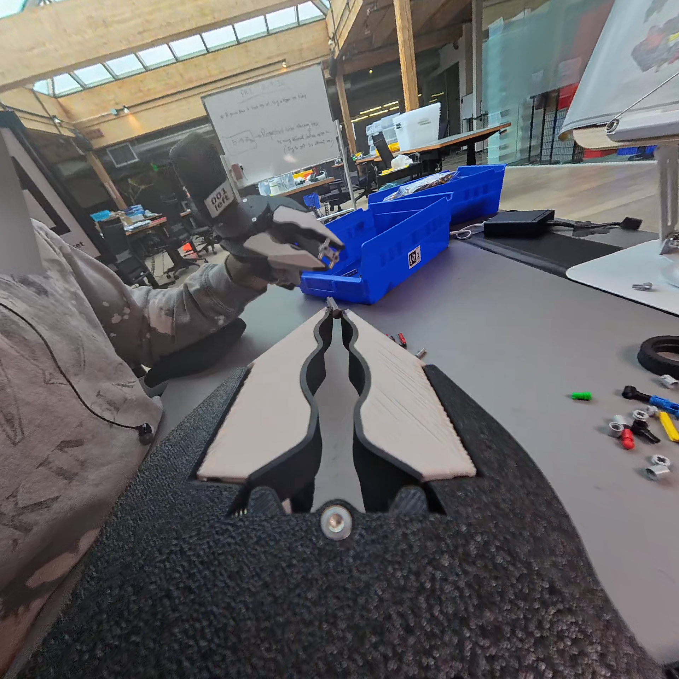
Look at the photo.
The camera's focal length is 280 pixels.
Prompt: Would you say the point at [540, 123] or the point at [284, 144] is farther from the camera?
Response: The point at [540, 123]

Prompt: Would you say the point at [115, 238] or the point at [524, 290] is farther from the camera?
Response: The point at [115, 238]

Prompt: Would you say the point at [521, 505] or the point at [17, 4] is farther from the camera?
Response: The point at [17, 4]

